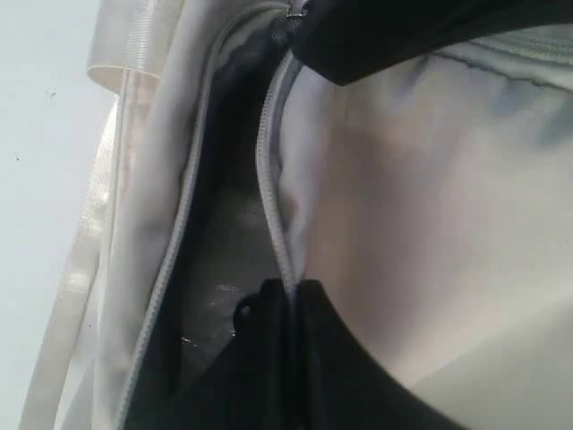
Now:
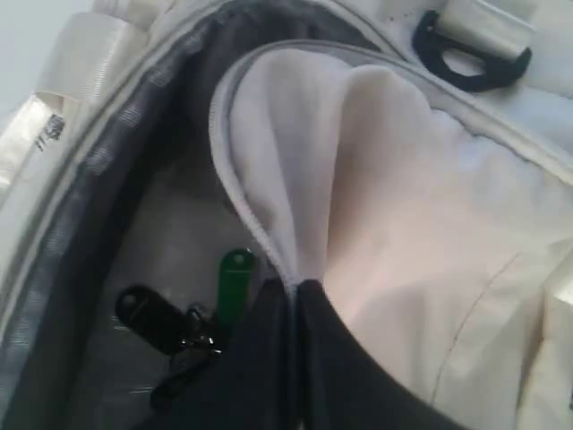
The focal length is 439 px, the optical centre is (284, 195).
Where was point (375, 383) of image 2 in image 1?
on the gripper
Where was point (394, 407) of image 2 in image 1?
on the gripper
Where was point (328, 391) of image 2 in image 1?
on the gripper
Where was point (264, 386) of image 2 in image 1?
on the gripper
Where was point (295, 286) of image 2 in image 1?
on the gripper
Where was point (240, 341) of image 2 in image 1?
on the gripper
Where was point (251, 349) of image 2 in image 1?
on the gripper
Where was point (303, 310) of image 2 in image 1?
on the gripper
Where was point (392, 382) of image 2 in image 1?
on the gripper
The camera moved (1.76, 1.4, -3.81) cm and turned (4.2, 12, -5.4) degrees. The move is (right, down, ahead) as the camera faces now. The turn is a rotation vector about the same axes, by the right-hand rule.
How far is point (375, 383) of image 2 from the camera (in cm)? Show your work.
In image 1: it moves with the camera, so can't triangulate
Estimated depth: about 7.1 cm
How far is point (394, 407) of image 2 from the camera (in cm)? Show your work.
In image 1: it moves with the camera, so can't triangulate
Estimated depth: about 6.4 cm
